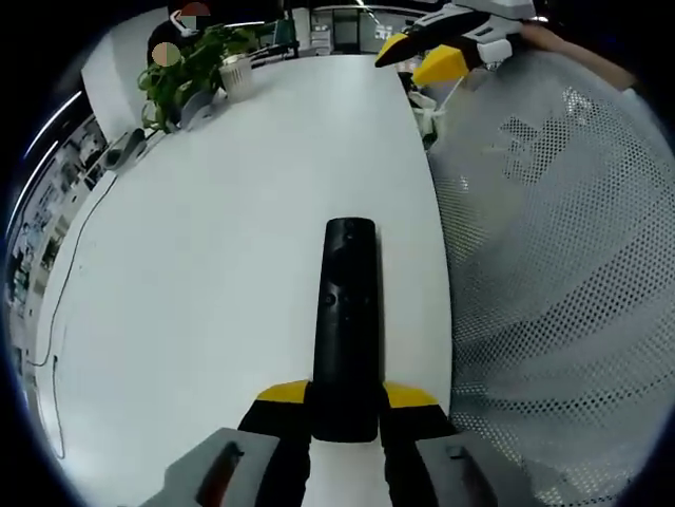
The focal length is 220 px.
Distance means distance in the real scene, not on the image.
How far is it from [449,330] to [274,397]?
0.117m

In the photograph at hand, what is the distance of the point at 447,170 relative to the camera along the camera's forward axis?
8.14 inches

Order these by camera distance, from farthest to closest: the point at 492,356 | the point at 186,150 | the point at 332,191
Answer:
1. the point at 186,150
2. the point at 332,191
3. the point at 492,356

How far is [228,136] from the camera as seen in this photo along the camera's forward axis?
287mm

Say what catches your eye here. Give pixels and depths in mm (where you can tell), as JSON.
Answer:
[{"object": "small cup", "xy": [235, 74]}, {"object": "grey mesh chair", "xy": [560, 264]}, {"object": "long black remote control", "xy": [348, 305], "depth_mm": 128}, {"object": "white table", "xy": [232, 243], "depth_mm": 177}]

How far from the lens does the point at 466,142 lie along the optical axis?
0.589 ft

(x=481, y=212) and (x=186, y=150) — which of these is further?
(x=186, y=150)

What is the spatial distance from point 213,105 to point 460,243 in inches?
24.75

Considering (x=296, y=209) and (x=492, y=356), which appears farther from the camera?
(x=296, y=209)

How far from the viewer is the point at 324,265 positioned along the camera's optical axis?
14.5cm

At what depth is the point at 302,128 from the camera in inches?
10.81

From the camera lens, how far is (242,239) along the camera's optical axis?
7.04 inches

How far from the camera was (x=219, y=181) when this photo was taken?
22.4 cm

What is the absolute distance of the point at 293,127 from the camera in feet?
0.916

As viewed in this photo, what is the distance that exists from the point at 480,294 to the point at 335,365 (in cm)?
11.7

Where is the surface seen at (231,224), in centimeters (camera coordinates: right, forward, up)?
(-11.3, 18.8, 4.7)

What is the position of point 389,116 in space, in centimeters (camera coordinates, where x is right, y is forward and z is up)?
(6.4, 29.3, 25.4)

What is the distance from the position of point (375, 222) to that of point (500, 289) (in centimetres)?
11.3
